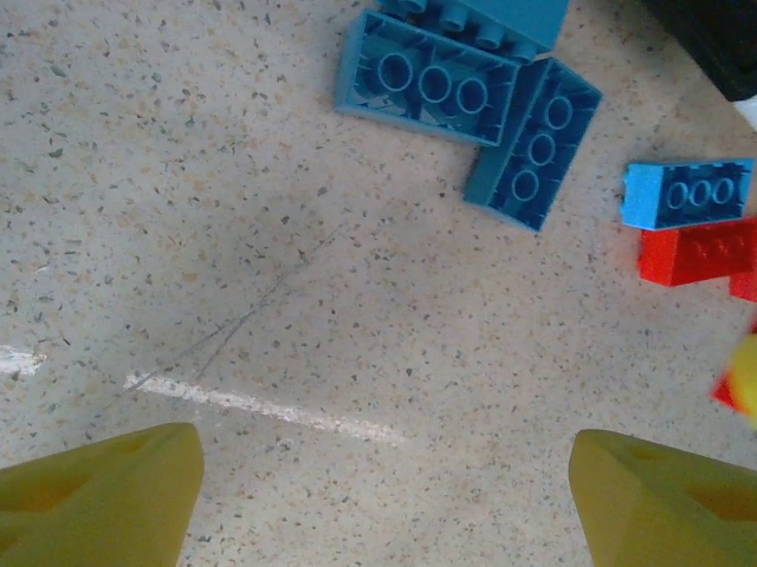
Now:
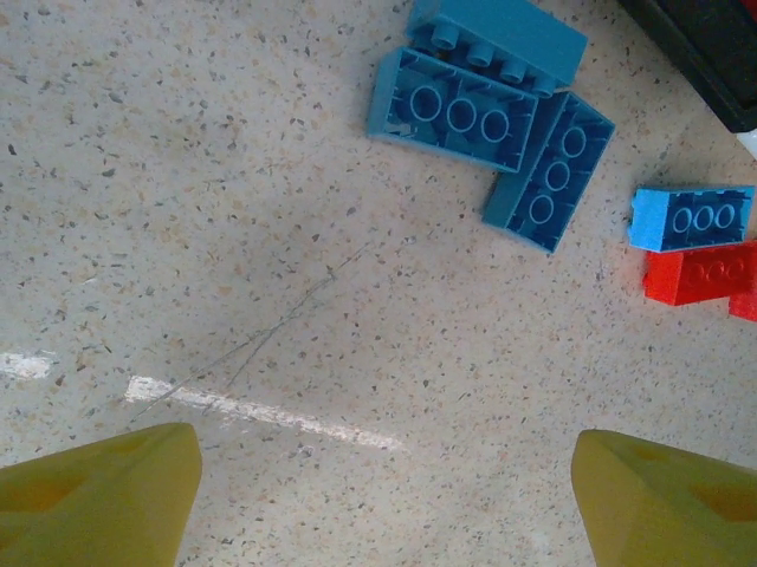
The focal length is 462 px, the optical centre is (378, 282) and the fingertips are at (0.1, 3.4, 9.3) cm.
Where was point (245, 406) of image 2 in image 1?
[217, 399]
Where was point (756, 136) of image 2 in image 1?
[754, 104]
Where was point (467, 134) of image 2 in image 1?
[443, 104]
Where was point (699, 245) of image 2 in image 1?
[696, 222]
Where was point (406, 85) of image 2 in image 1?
[375, 53]
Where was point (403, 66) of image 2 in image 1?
[370, 32]
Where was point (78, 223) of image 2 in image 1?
[26, 208]
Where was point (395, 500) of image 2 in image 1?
[381, 493]
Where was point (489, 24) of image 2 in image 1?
out of view
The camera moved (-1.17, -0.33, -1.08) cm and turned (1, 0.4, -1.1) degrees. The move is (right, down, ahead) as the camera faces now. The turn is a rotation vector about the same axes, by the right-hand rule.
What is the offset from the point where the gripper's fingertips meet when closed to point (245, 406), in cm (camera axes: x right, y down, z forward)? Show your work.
Match in image 1: (217, 399)
Lens distortion: small
Corrected for the turn = (217, 399) rotated by (-1, -0.4, 1.1) degrees = (210, 405)
Disparity in x = 210 − 245 = -35 px
Pixels from centre = 210 − 378 = -168 px
Depth = (focal length × move right − pixels from centre × move ahead) / disparity = (462 × (-1.17) − (-168) × (-1.08)) / (-35) = (-540.54 − 181.44) / (-35) = -721.98 / (-35) = 20.6 cm
Right of the camera = (x − centre x) × depth / focal length = (245 − 378) × 20.6 / 462 = -5.9 cm
Down from the camera = (y − centre y) × depth / focal length = (406 − 282) × 20.6 / 462 = 5.5 cm
From the fingertips = (right, down, depth) − fingertips = (-5.9, 5.5, 20.6) − (0.1, 3.4, 9.3) = (-6.0, 2.1, 11.3) cm
Between the fingers? no
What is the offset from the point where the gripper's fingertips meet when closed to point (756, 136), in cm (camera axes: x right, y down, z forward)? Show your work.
Match in image 1: (754, 104)
Lens distortion: small, but the parallax is too slight for a reliable depth
Estimated depth ≈ 22.2 cm
Right of the camera ≈ 18.4 cm
Down from the camera ≈ -7.1 cm
From the fingertips = (right, down, depth) − fingertips = (18.4, -7.1, 22.2) − (0.1, 3.4, 9.3) = (18.3, -10.5, 12.9) cm
Between the fingers? no
